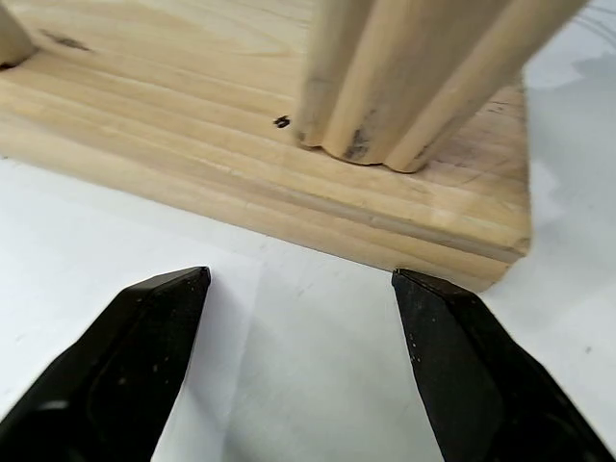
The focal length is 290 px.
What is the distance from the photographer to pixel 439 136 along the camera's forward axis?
78 mm

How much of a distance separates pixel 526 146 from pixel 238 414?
0.416ft

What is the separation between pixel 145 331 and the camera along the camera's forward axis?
0.209 ft

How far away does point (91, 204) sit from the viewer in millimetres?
115

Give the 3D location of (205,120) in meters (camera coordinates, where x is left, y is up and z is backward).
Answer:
(0.035, 0.045, -0.100)

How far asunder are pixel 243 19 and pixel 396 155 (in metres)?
0.10

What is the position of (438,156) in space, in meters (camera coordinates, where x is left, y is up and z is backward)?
(-0.043, 0.031, -0.095)

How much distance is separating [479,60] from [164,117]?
0.09 meters

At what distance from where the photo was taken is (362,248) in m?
0.10

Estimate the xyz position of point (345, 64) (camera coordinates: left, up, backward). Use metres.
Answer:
(-0.009, 0.044, -0.069)

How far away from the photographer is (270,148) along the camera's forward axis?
0.09 m

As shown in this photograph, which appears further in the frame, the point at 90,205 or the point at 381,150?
the point at 90,205

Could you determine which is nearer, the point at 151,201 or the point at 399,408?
the point at 399,408

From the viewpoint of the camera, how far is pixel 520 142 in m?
0.10

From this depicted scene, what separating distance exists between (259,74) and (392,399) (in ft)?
0.38

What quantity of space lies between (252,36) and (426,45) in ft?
0.28

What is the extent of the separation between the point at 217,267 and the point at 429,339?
0.240 ft

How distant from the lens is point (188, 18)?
121 mm

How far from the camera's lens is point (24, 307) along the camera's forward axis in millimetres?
96

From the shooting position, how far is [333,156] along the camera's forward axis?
0.09 meters

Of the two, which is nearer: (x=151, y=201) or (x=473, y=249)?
(x=473, y=249)
